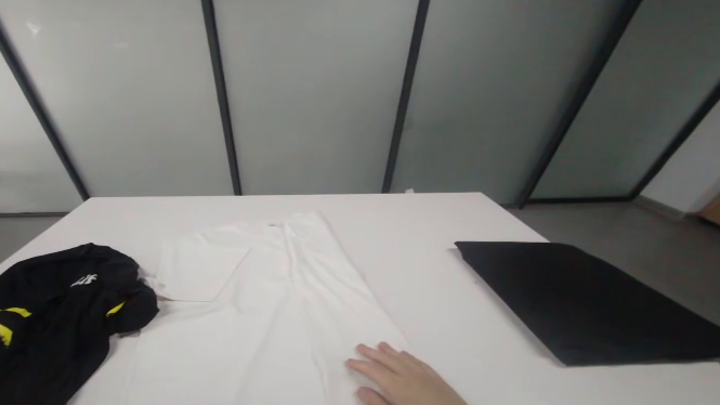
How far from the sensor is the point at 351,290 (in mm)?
606

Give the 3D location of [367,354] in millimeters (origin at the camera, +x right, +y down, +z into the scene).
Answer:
(10, 290, 461)

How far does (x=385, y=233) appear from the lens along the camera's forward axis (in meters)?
0.817

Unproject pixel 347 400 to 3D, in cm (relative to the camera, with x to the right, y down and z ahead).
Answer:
(-1.4, 33.1, 39.3)

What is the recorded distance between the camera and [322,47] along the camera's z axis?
1824 mm

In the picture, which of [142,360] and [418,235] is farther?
[418,235]

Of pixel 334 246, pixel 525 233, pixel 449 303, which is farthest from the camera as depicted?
pixel 525 233

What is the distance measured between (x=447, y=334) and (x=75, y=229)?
888mm

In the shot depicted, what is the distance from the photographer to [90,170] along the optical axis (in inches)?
78.52

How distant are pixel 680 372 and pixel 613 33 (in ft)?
7.479

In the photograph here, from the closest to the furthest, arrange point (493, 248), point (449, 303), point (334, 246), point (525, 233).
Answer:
point (449, 303) < point (334, 246) < point (493, 248) < point (525, 233)

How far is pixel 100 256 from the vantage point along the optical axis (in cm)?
62.7

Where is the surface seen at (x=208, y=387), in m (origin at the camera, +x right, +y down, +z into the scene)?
(-0.198, 0.324, 0.384)

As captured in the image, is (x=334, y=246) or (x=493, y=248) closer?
(x=334, y=246)

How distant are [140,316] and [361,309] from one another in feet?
1.185

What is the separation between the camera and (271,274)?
62.7cm

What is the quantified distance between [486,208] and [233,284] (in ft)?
2.385

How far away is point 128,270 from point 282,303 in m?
0.320

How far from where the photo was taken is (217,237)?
739 mm

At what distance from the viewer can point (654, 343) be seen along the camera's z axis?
57.3 centimetres

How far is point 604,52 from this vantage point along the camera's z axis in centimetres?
217.7

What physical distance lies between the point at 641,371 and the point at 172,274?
77.3 centimetres

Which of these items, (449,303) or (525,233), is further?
(525,233)
